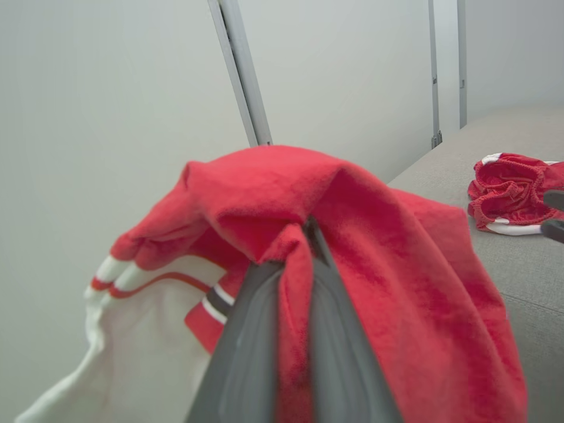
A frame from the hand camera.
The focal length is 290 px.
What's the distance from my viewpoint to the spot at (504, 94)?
112.8 cm
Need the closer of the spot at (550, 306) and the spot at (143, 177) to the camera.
The spot at (550, 306)
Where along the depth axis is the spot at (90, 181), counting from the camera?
52.3 cm
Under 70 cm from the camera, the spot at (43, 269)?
Yes
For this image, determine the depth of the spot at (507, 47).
104.3 cm
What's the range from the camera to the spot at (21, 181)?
45.9 cm
